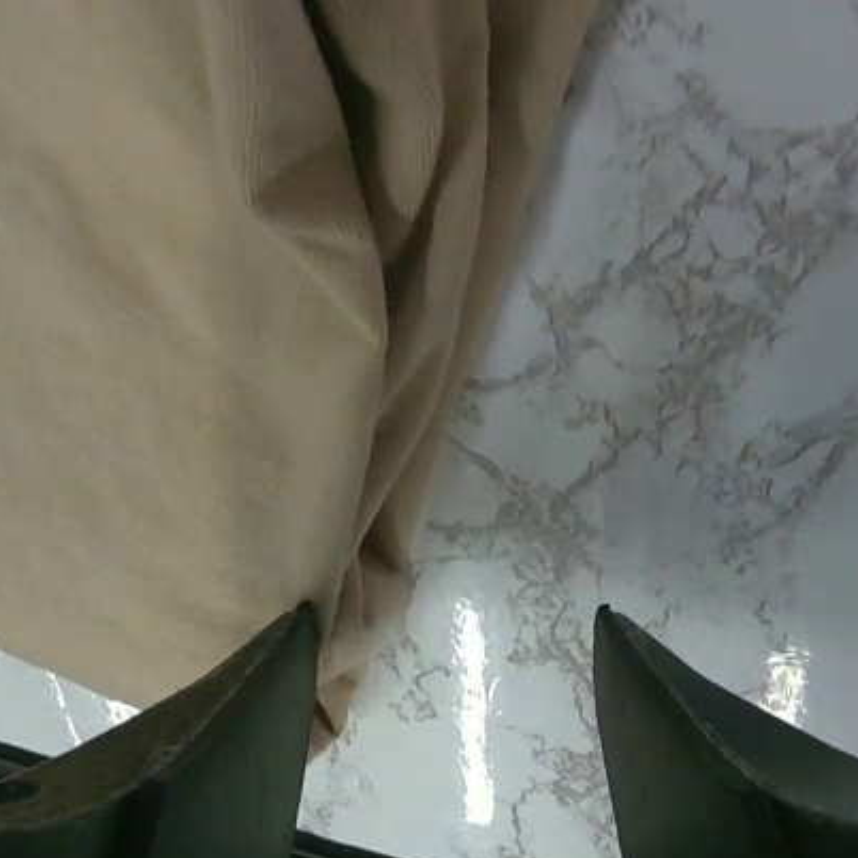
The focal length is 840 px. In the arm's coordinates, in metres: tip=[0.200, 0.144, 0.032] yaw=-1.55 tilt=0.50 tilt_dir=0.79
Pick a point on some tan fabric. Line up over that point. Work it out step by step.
Tan fabric: at (65, 321)
Going straight down, the gripper lands at: (495, 561)
Offset right in the picture: about -0.073 m
Offset up in the picture: about 0.050 m
Picture right, in the arm's axes = (cos(yaw), sin(yaw)) = (cos(-1.55), sin(-1.55)) = (0.021, -1.000)
Picture up, in the arm's axes = (-sin(yaw), cos(yaw)) = (1.000, 0.021)
Move = offset right * picture right + offset up * picture up = -0.073 * (0.021, -1.000) + 0.050 * (1.000, 0.021) = (0.048, 0.074) m
Goal = tip + move = (0.200, 0.144) + (0.048, 0.074) = (0.248, 0.218) m
Distance to move = sqrt(0.048^2 + 0.074^2) = 0.088 m
Lined up before the move (within 0.02 m)? 0.088 >= 0.02, so no
